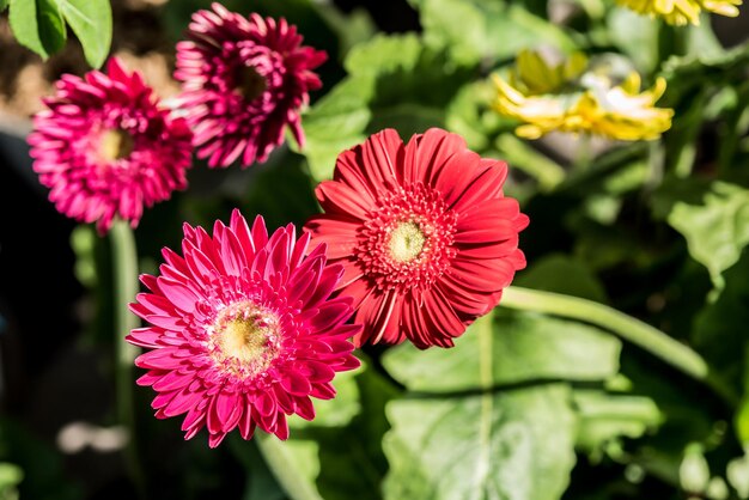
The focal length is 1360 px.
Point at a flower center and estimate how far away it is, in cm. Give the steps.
Position in the image: (407, 239)
Edges: (378, 287), (436, 191)
Apparent size = √((436 - 378)² + (287 - 191)²) = 112 px
Actual size ≈ 4.4 cm
Depth = focal length × actual size / apparent size = 1360 × 4.4 / 112 = 53.4 cm
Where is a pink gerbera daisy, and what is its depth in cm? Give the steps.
Position in the image: (242, 330)
Edges: (165, 416), (318, 247)
Apparent size = √((318 - 165)² + (416 - 247)²) = 228 px
Actual size ≈ 8.7 cm
Depth = focal length × actual size / apparent size = 1360 × 8.7 / 228 = 51.9 cm
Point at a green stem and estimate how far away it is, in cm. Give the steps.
Position in the image: (121, 330)
Edges: (121, 220), (140, 491)
Apparent size = √((140 - 121)² + (491 - 220)²) = 272 px
Actual size ≈ 14.8 cm
Depth = focal length × actual size / apparent size = 1360 × 14.8 / 272 = 74.0 cm
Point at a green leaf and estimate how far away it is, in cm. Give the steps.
Position in the image: (507, 355)
Edges: (385, 367), (620, 343)
Apparent size = √((620 - 385)² + (367 - 343)²) = 236 px
Actual size ≈ 12.6 cm
Depth = focal length × actual size / apparent size = 1360 × 12.6 / 236 = 72.6 cm
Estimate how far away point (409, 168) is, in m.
0.530
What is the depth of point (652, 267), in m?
0.808
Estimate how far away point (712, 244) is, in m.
0.704
